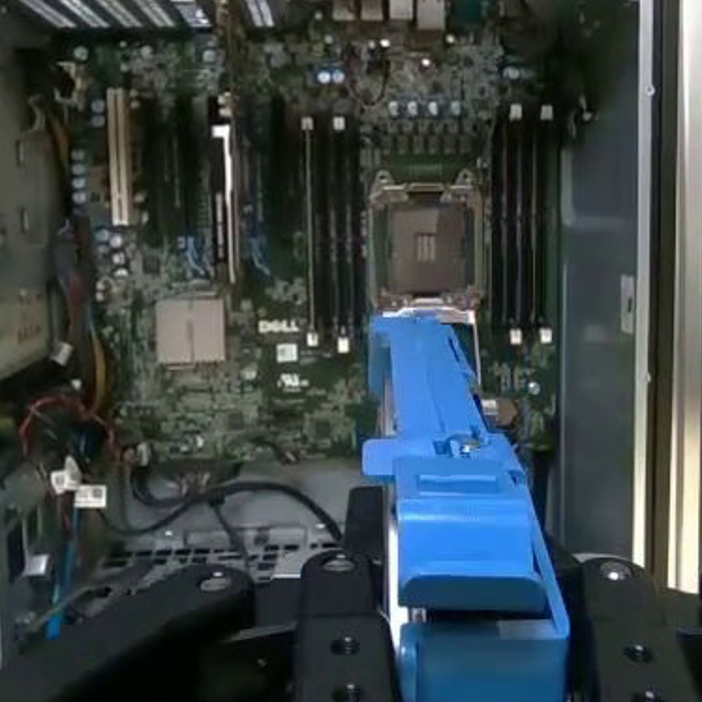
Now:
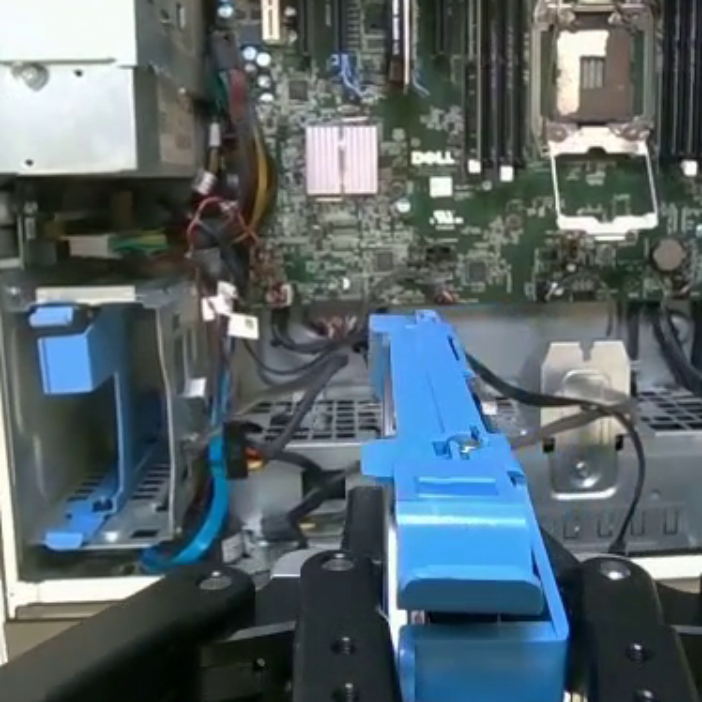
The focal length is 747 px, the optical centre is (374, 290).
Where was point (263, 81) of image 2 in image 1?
[118, 258]
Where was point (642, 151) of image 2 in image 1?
[471, 320]
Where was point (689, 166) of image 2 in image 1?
[515, 334]
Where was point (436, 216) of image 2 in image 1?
[283, 380]
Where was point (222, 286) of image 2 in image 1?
[69, 461]
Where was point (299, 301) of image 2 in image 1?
[155, 459]
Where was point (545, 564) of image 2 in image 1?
on the gripper
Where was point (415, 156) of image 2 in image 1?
[262, 325]
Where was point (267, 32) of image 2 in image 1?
[117, 218]
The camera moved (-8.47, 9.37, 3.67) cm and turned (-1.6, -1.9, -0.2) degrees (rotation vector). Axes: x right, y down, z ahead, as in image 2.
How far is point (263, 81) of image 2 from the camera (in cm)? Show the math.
Same point in image 1: (118, 258)
Lens distortion: small
Without the rotation = (118, 258) rotated by (1.6, 1.9, 0.2) degrees = (145, 237)
Parallax in y = 237 − 81 = 156 px
Pixels from centre = 237 − 290 = -53 px
Depth = (focal length × move down − pixels from centre × move ahead) / parallax = (747 × 9.37 − (-53) × 3.67) / 156 = (6999.39 − (-194.51)) / 156 = 7193.9 / 156 = 46.1 cm
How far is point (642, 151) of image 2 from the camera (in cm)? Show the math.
Same point in image 1: (471, 320)
Lens distortion: small
Without the rotation = (471, 320) rotated by (1.6, 1.9, 0.2) degrees = (496, 300)
Parallax in y = 300 − 151 = 149 px
Pixels from centre = 300 − 290 = 10 px
Depth = (focal length × move down − pixels from centre × move ahead) / parallax = (747 × 9.37 − 10 × 3.67) / 149 = (6999.39 − 36.7) / 149 = 6962.69 / 149 = 46.7 cm
